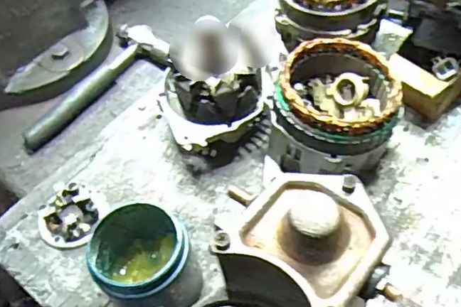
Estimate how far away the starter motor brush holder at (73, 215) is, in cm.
56.9
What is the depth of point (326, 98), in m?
0.502
